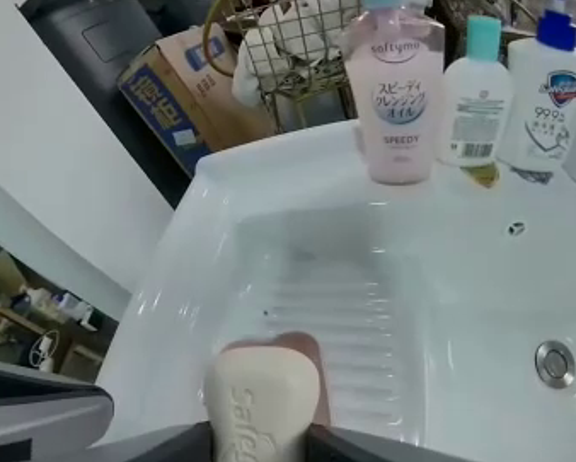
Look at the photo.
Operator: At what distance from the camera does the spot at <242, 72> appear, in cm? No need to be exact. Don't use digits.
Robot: Sixty centimetres
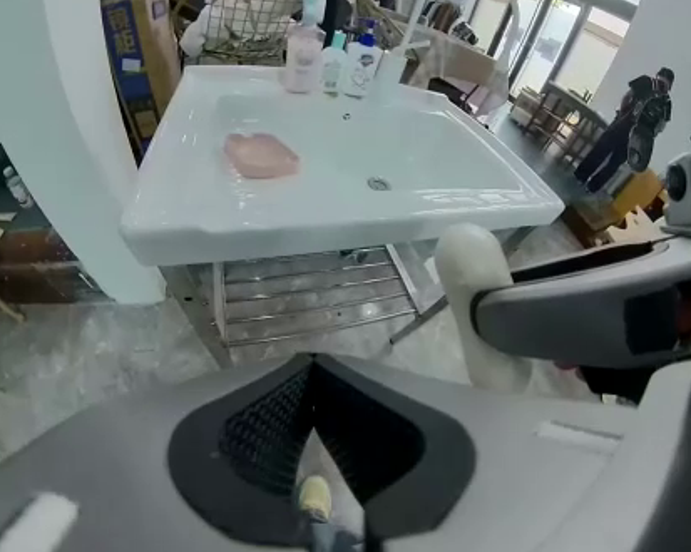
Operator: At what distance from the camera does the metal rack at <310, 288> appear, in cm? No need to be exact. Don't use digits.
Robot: One hundred twelve centimetres
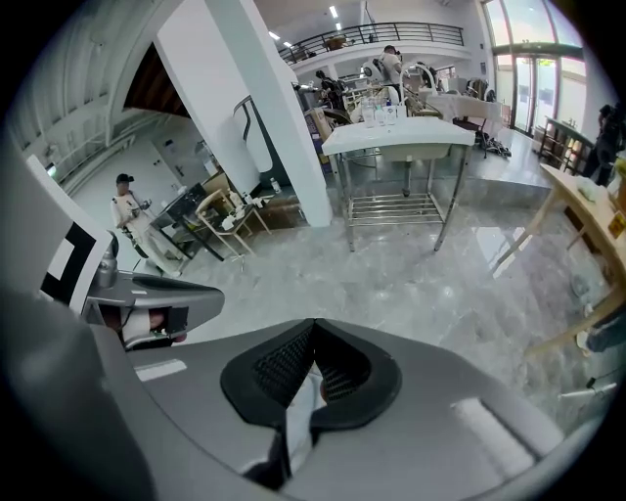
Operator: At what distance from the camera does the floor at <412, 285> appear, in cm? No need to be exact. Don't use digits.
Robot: Eighty-seven centimetres
